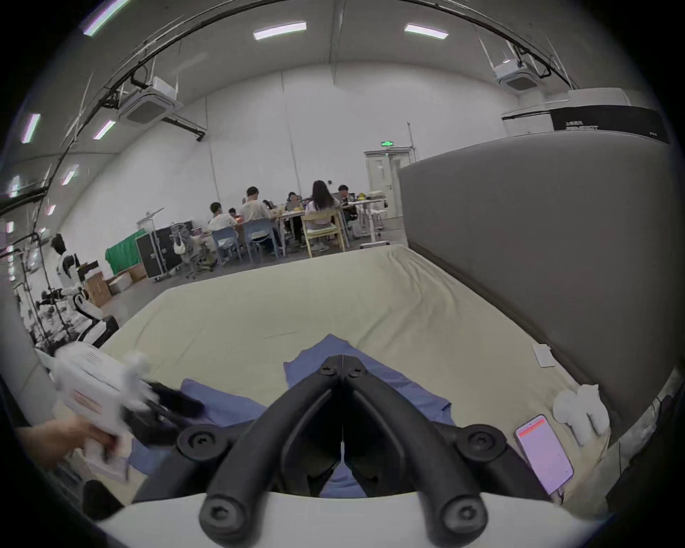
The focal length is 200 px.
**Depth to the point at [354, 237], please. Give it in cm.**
Roughly 418 centimeters.

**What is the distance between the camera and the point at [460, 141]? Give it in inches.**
Roughly 210 inches.

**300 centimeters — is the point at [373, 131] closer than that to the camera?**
No.

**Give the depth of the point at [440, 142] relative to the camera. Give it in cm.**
Roughly 534 centimeters.

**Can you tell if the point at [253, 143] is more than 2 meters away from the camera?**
Yes.

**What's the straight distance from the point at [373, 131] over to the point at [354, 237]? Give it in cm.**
Roughly 370 centimeters.

